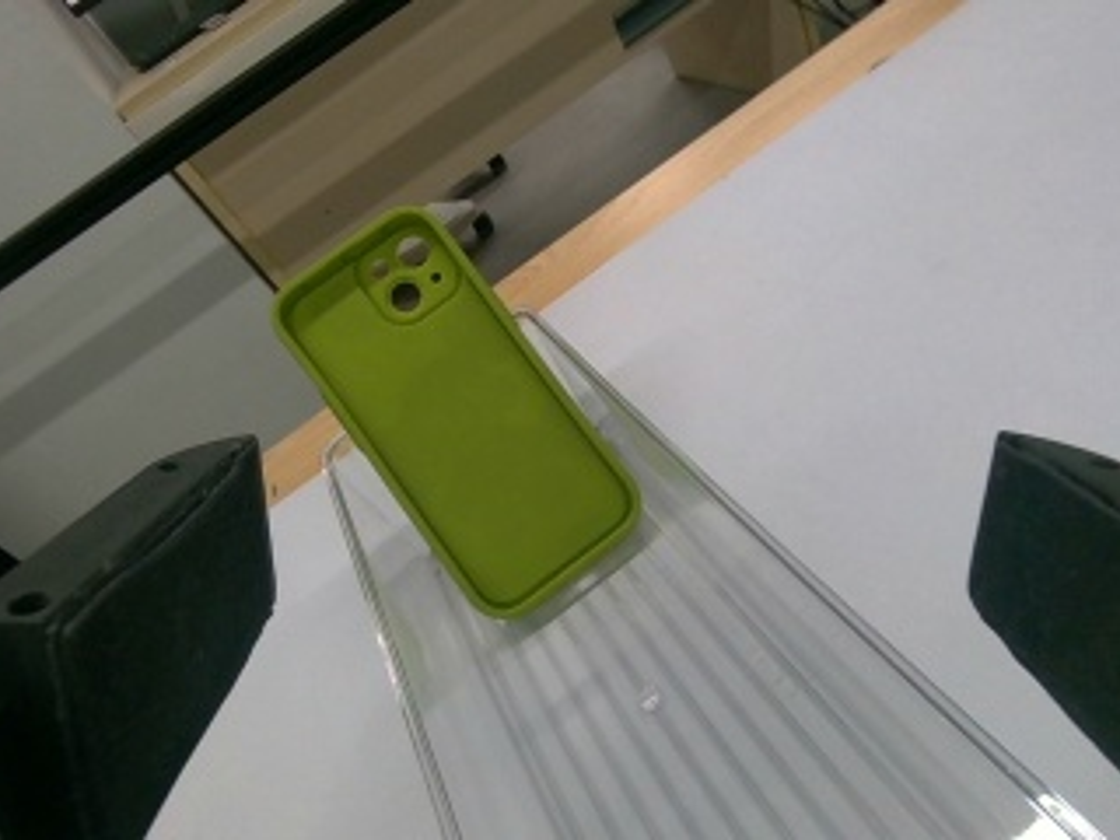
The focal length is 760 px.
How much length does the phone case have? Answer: The estimate for the length of the phone case is 155 mm.
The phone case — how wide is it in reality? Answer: From the image, the width of the phone case is estimated at 74 mm.
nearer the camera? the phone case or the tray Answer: Looking at the phone case and the tray, what sits nearer the lens is the tray.
